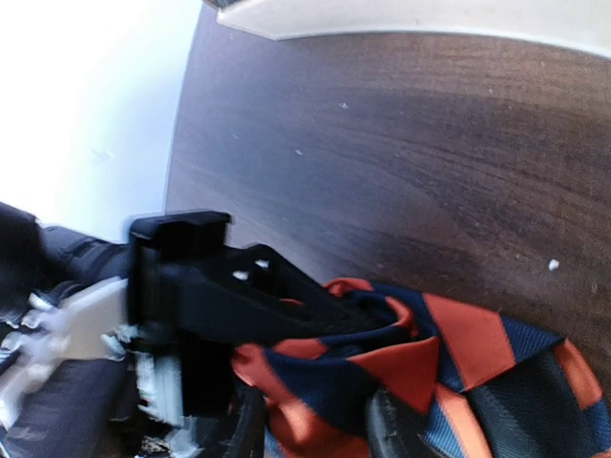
Of the spot at pixel <373, 272> and the spot at pixel <298, 69>, the one in front from the camera's view is the spot at pixel <373, 272>.
Of the spot at pixel <504, 130> and the spot at pixel <84, 72>, the one in front from the camera's view is the spot at pixel <504, 130>.
The Euclidean distance from the spot at pixel <373, 272> to the spot at pixel <158, 237> measures 0.095 m.
The actual distance between the spot at pixel <504, 130> and the spot at pixel <84, 72> is close to 0.714 m.
From the spot at pixel <298, 69> to the spot at pixel <176, 297> it is 0.177 m.
Relative to the camera, the spot at pixel <158, 237> sits at a depth of 0.103 m.
